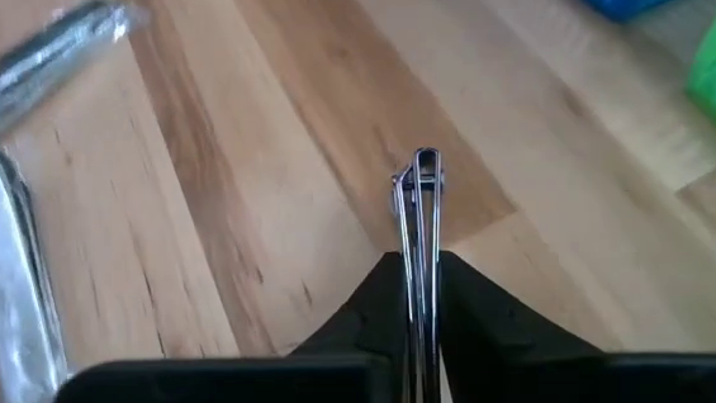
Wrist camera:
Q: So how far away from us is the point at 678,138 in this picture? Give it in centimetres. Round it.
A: 13
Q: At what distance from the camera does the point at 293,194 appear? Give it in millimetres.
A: 129
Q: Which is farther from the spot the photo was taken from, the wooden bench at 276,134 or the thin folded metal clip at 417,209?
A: wooden bench
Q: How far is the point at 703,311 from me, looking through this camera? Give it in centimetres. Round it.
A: 10
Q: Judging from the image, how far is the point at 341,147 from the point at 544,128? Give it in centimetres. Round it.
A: 7
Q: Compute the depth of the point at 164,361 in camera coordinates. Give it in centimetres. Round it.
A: 4
